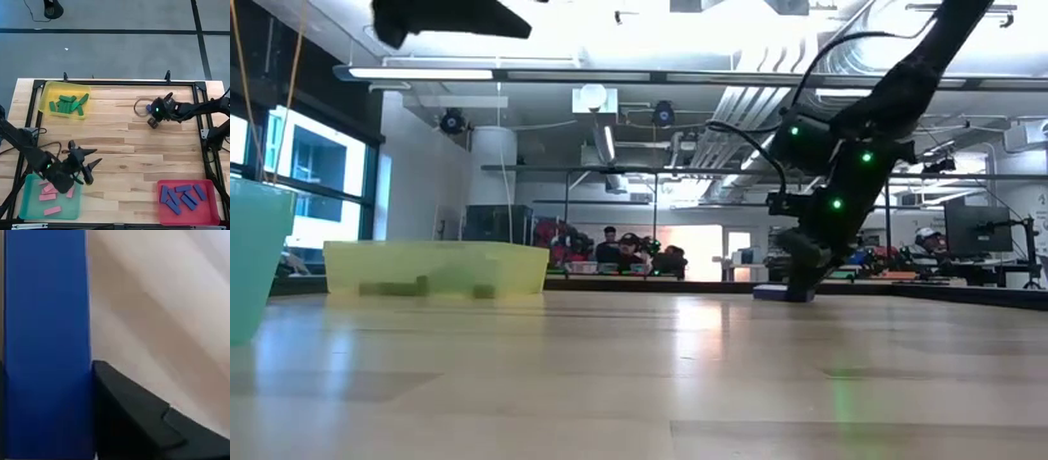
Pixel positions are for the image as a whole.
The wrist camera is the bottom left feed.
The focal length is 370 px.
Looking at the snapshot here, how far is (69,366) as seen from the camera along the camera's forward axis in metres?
0.091

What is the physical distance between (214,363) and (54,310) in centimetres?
6.3

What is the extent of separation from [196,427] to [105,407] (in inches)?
0.85

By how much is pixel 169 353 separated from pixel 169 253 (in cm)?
3.4

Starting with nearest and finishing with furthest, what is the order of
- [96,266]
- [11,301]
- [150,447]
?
1. [150,447]
2. [11,301]
3. [96,266]

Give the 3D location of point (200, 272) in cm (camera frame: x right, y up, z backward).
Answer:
(2.8, 2.5, -13.4)

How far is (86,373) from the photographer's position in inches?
3.62

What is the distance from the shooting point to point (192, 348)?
129mm

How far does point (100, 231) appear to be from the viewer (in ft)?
0.394

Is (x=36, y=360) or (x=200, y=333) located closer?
(x=36, y=360)

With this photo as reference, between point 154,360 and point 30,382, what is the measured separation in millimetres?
48

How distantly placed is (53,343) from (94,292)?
32 millimetres

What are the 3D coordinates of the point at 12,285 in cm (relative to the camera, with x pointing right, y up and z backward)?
(-2.6, 1.5, -8.9)

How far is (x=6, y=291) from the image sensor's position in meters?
0.088

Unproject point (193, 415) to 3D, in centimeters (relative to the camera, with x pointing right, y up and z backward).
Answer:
(2.3, -2.2, -12.7)

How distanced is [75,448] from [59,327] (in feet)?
0.096

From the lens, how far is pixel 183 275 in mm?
131

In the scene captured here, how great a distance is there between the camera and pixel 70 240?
0.094 m

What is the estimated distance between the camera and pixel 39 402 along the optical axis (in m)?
0.088

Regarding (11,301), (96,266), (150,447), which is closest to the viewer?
(150,447)

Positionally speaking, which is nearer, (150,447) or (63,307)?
(150,447)

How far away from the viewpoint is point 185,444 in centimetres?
6.7

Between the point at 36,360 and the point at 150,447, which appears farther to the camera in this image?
the point at 36,360
